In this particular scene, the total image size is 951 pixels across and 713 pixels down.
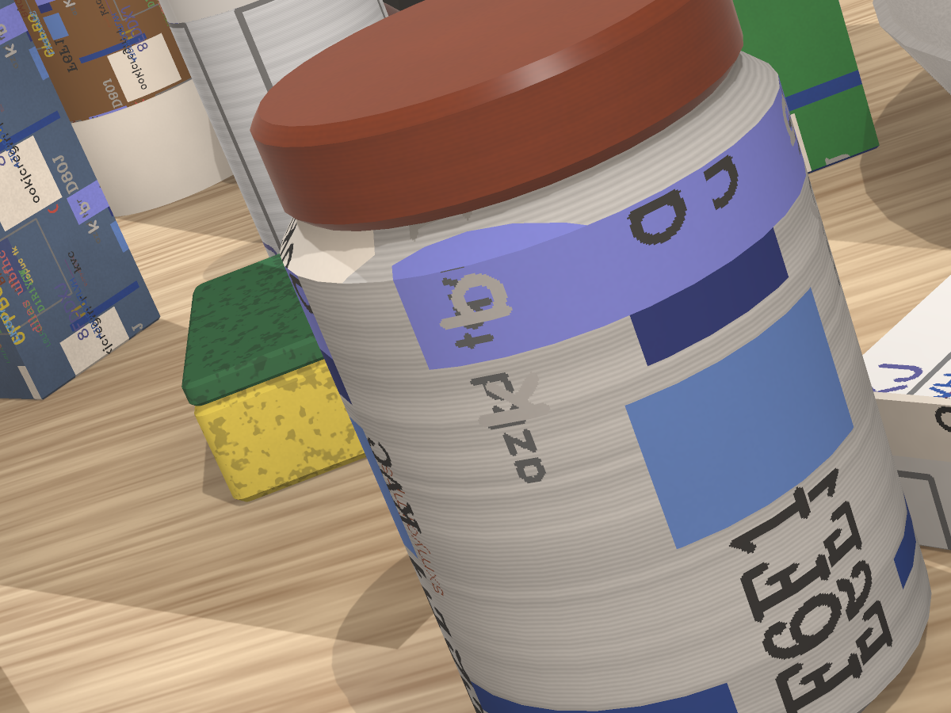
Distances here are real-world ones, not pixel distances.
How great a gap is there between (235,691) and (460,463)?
11.4 cm

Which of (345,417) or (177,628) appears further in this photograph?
(345,417)

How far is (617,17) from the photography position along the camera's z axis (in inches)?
8.57

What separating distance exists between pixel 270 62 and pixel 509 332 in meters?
0.240

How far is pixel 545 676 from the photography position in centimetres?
24.6

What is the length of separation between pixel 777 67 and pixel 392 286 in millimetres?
254

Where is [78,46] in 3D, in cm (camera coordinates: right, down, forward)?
(-14.7, -11.5, 65.5)

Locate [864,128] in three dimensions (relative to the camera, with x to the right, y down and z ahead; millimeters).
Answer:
(101, -59, 460)

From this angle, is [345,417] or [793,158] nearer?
[793,158]

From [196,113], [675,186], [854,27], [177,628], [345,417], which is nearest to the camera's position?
[675,186]

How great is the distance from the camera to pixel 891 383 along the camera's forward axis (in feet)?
0.922

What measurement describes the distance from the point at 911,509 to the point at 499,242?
0.345 ft

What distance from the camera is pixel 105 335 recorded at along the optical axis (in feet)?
1.753

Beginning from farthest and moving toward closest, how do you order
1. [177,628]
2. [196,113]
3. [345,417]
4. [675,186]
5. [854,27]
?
[196,113]
[854,27]
[345,417]
[177,628]
[675,186]

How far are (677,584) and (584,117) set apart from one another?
6.4cm

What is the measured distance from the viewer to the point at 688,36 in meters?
0.221

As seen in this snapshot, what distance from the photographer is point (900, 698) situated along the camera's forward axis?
0.258 m

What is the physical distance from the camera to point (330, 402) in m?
0.394

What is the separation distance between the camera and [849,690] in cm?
24.7

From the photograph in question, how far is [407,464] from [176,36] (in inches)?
9.67

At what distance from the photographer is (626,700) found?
0.796 feet

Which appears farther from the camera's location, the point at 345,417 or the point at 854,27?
the point at 854,27

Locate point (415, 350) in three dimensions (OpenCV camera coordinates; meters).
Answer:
(-0.008, -0.001, 0.227)
